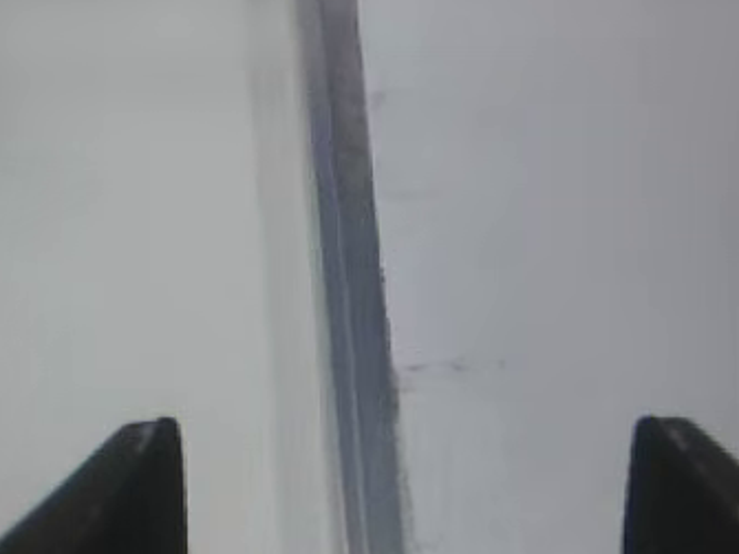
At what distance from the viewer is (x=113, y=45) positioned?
0.305 meters

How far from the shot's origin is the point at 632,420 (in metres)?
0.305

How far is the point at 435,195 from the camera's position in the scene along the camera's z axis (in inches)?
12.04

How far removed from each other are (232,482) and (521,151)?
122mm

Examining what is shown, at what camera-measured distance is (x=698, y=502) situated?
0.318ft

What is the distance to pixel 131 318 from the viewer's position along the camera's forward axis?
0.975ft

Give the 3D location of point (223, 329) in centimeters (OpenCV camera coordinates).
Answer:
(-4.0, 1.4, 30.0)

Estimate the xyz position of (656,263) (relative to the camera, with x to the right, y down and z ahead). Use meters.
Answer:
(0.082, -0.004, 0.311)

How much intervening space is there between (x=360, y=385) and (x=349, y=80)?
86 millimetres

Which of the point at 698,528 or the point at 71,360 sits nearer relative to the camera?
the point at 698,528

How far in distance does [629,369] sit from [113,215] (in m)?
0.150

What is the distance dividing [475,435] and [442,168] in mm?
75

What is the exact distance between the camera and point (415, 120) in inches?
12.11

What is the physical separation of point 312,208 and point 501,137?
0.191 feet

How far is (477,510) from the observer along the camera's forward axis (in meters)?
0.298

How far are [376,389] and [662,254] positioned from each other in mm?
91

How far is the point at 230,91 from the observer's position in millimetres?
307

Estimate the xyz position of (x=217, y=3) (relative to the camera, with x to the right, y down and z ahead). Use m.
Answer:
(-0.044, -0.079, 0.310)

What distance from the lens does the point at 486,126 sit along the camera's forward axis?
310mm

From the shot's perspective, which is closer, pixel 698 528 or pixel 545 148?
pixel 698 528

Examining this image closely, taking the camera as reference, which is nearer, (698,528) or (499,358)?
(698,528)
